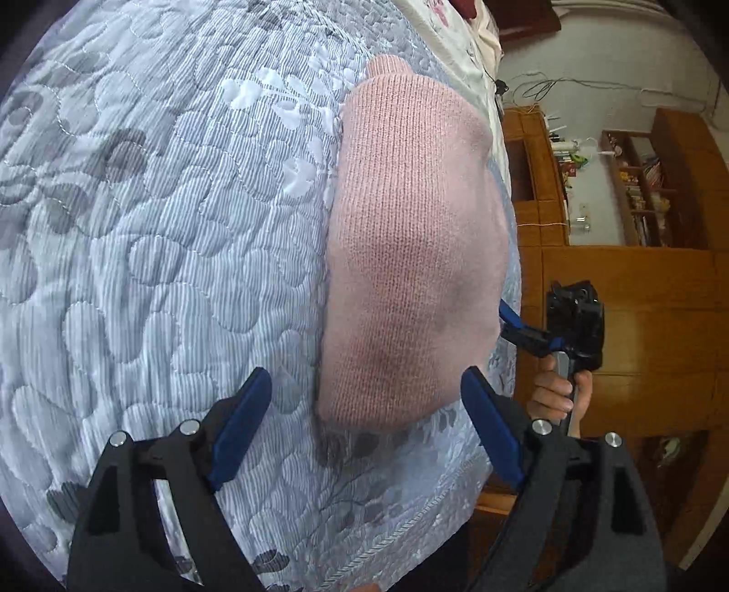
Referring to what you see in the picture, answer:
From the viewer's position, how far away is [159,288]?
9.3 cm

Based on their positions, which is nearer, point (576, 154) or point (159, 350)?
point (159, 350)

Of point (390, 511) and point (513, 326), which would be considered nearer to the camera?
point (390, 511)

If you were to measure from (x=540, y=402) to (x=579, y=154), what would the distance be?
258.0 centimetres

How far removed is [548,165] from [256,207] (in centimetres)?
208.6

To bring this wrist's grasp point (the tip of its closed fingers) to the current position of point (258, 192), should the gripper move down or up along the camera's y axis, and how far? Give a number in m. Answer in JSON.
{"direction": "up", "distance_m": 0.089}

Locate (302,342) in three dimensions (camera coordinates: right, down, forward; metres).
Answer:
(-0.036, 0.025, 0.156)

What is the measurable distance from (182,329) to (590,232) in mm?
2558

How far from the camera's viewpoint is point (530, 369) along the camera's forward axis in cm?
141.5

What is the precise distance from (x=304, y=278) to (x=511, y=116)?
234.8 centimetres

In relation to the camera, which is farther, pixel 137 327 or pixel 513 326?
pixel 513 326

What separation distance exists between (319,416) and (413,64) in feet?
1.227

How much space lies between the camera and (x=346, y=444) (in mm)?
177

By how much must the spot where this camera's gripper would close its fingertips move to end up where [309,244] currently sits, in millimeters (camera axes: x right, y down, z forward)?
(-33, -66, 28)

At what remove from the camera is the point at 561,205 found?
1413 millimetres

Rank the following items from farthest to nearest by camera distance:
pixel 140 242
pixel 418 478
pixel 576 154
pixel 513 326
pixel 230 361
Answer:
pixel 576 154, pixel 513 326, pixel 418 478, pixel 230 361, pixel 140 242

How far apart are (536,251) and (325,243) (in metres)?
1.730

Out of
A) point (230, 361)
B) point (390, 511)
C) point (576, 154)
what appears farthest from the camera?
point (576, 154)

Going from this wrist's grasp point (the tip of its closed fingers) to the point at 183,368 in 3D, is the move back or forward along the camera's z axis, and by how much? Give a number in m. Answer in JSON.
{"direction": "back", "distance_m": 0.030}

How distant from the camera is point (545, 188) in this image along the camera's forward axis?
1485mm

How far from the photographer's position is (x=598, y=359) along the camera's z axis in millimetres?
280

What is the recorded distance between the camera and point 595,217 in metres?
1.696

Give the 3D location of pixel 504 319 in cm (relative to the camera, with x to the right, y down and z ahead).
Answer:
(18.4, 2.8, 33.9)

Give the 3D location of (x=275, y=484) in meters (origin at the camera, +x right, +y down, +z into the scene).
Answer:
(-0.052, 0.108, 0.130)

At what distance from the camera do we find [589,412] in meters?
1.131

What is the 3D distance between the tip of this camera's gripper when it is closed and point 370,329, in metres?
0.028

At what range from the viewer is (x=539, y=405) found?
32.5cm
